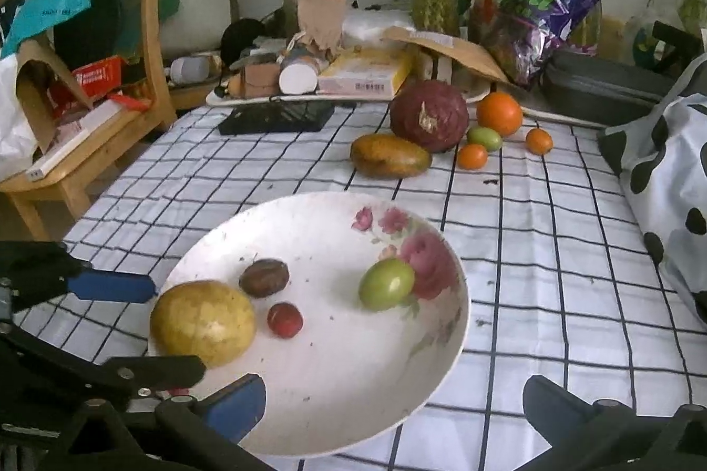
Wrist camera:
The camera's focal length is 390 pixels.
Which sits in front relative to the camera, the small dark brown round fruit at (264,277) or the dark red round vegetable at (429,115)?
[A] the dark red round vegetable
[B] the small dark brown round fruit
[B]
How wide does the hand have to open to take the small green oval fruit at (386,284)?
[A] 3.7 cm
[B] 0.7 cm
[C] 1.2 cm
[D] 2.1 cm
[A]
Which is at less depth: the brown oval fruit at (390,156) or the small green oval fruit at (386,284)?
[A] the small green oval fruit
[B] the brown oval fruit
[A]
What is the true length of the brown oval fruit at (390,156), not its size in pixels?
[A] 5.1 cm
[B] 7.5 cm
[B]
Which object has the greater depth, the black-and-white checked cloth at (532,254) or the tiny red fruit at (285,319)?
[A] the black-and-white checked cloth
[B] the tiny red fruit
[A]
